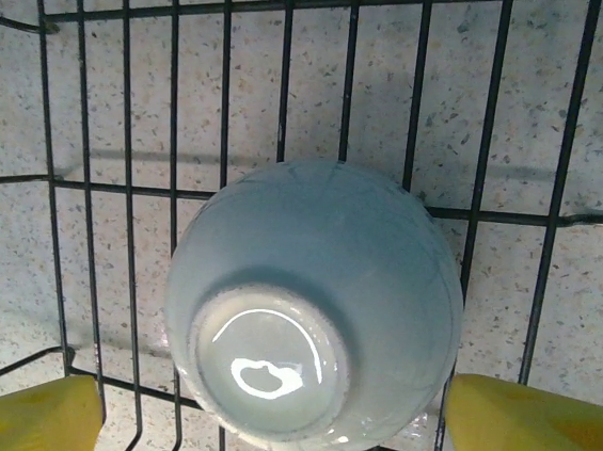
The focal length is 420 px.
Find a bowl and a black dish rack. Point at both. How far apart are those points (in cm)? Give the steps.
Bowl: at (313, 301), depth ≈ 11.3 cm
Black dish rack: at (258, 5), depth ≈ 18.6 cm
Difference in the image plane ≈ 12.3 cm
Depth difference = 18.6 - 11.3 = 7.3 cm
Distance = sqrt(difference in the image plane^2 + depth difference^2) = sqrt(12.3^2 + 7.3^2) = 14.3 cm
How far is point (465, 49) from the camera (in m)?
0.166
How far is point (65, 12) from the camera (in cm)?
22.4
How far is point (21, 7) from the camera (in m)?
0.233
